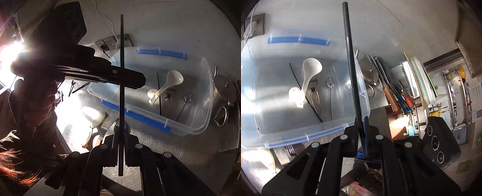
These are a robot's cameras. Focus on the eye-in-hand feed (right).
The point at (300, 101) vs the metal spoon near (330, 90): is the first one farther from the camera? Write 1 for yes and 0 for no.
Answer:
0
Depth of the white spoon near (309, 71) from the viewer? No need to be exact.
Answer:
0.32 metres
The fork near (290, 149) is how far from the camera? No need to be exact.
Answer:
0.20 metres
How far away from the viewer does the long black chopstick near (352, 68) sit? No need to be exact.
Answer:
0.09 metres
